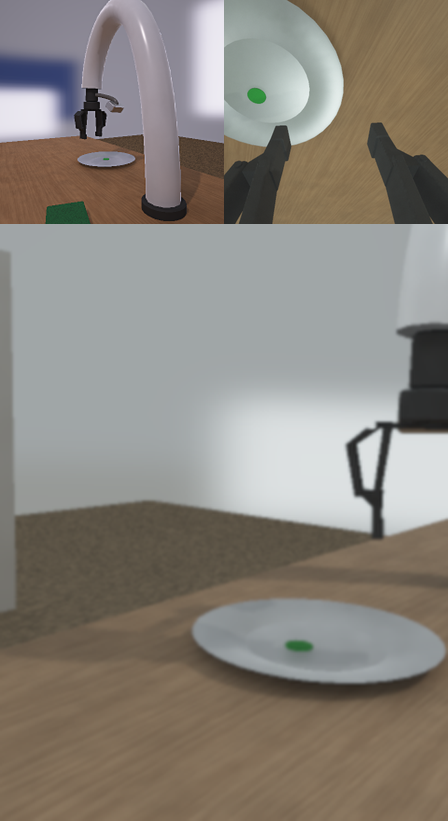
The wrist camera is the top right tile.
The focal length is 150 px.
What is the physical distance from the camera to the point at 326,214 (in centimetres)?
48.2

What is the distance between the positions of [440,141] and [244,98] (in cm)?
36.4

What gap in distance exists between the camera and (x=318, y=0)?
0.161m

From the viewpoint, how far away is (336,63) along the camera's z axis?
18.9 cm

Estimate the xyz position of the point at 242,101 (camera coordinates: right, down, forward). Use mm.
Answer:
(-139, -15, 218)

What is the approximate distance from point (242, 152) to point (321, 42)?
253 mm

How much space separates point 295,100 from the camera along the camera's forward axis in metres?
0.226

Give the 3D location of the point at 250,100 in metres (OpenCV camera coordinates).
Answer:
(-0.125, -0.017, 0.216)

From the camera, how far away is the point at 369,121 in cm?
26.9

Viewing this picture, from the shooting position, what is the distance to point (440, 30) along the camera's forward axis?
192mm

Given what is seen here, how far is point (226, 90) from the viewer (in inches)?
8.10

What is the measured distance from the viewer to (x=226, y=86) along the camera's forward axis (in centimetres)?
20.2

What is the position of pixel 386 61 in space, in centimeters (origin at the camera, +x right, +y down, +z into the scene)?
(6.7, -6.7, 20.9)

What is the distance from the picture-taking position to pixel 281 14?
0.508 feet

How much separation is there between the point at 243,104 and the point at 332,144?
167 mm

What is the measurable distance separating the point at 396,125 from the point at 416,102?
0.166 ft
